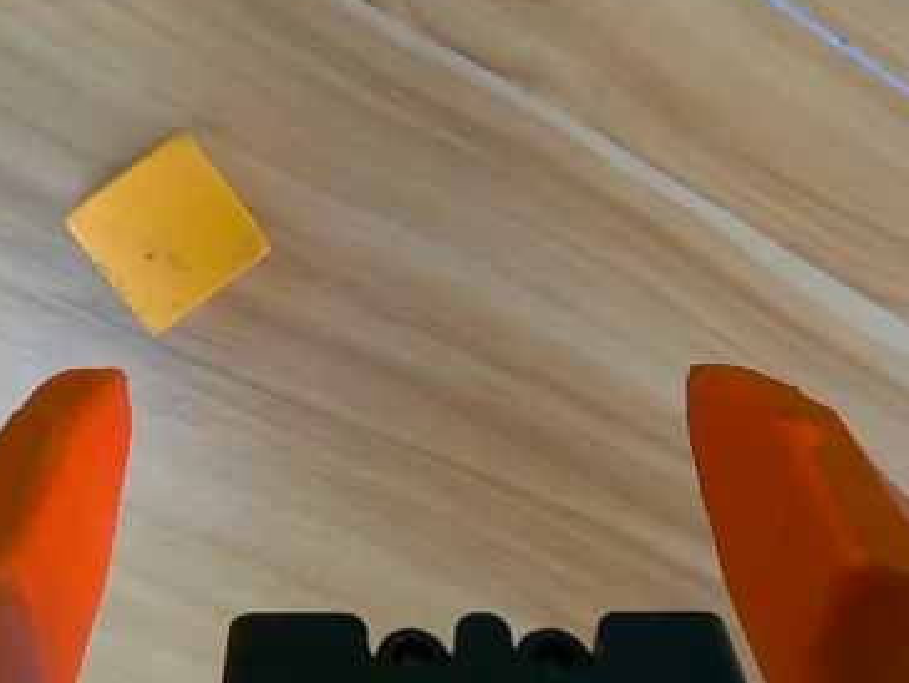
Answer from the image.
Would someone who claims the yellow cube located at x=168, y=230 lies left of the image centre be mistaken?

no

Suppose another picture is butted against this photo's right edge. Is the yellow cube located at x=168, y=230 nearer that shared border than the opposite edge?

no

